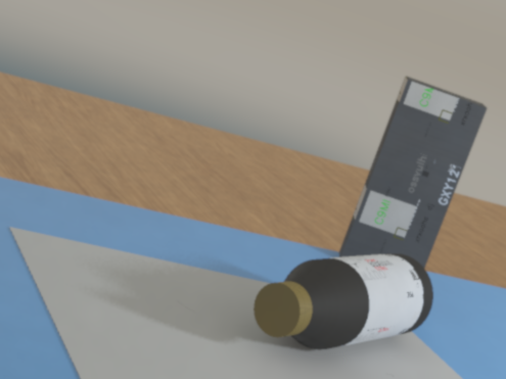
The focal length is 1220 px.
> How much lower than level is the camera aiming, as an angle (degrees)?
Approximately 12°.
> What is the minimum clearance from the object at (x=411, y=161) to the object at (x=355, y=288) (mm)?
Approximately 133 millimeters.
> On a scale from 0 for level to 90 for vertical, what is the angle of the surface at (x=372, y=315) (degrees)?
Approximately 82°.
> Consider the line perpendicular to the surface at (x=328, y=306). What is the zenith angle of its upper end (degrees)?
Approximately 68°.
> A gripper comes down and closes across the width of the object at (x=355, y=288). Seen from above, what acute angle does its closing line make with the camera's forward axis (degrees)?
Approximately 54°.
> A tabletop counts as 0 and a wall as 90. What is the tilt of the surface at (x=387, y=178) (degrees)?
Approximately 90°.
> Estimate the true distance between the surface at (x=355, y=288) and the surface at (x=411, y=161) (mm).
Approximately 249 millimeters.
